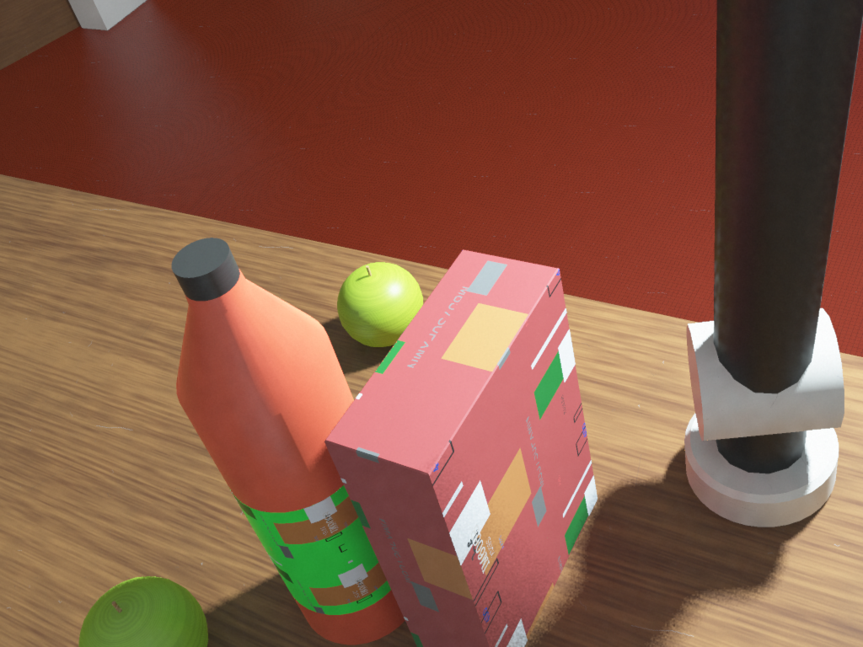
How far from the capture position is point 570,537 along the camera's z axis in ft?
2.231

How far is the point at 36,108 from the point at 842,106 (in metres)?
2.862

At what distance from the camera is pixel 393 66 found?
2637 millimetres

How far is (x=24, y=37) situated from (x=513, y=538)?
3087mm

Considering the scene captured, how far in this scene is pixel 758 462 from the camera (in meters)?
0.654

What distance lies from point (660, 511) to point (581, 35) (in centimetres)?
205.2

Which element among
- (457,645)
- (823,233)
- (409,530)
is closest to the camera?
(823,233)

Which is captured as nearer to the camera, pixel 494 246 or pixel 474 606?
pixel 474 606

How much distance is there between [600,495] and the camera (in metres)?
0.718

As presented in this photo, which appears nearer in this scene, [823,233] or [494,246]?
[823,233]

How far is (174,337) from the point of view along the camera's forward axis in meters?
0.947

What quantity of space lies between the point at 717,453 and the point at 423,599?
0.231 meters

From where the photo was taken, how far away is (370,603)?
2.118ft

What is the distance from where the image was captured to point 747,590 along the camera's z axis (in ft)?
2.106

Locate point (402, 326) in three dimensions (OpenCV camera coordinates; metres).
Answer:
(-0.024, 0.002, 0.840)

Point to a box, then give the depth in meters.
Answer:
(473, 455), 0.517 meters

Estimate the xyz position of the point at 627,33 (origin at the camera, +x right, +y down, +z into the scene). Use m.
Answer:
(0.492, -0.729, 2.506)

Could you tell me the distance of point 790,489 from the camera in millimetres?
648
